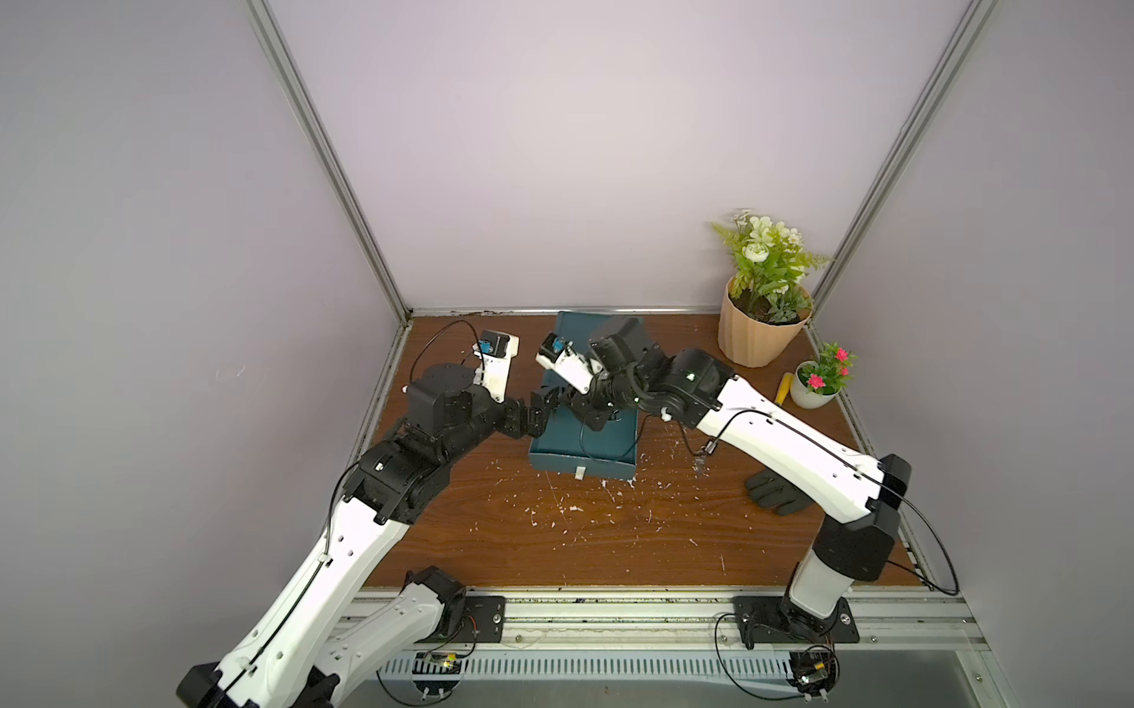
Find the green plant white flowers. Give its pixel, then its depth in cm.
(772, 259), 91.4 cm
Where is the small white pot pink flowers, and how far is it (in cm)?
(813, 386), 93.2 cm
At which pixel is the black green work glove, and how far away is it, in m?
(766, 484), 0.894 m
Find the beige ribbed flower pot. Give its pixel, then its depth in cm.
(746, 341), 101.6 cm
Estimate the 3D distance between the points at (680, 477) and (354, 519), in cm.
66.6
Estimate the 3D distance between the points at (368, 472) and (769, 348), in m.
0.90
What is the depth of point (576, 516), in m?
0.87
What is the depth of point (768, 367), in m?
1.10
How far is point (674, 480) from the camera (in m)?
0.92
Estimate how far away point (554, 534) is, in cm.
84.9
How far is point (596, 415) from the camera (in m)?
0.62
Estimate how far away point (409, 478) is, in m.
0.45
